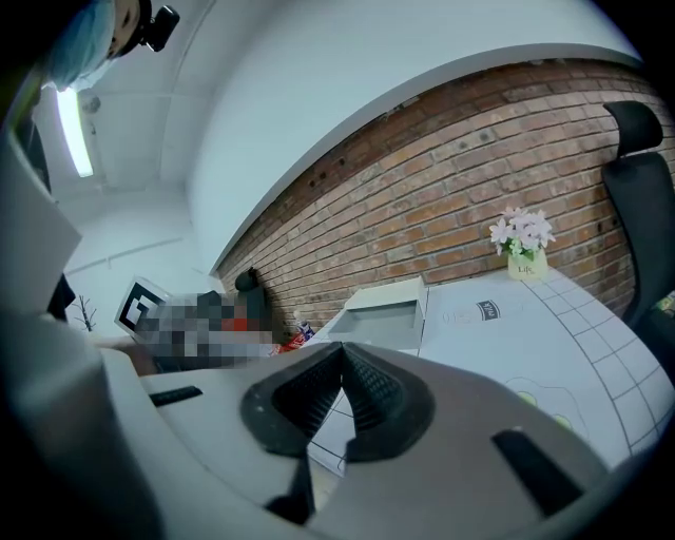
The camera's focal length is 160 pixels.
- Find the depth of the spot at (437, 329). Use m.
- around 0.340 meters
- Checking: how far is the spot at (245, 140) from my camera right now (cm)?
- around 76.1 centimeters
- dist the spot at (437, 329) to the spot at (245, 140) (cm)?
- around 133.5 centimeters
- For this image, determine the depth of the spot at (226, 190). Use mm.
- around 1042 millimeters
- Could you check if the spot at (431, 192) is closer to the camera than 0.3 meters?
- no
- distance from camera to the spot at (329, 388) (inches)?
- around 3.6 inches
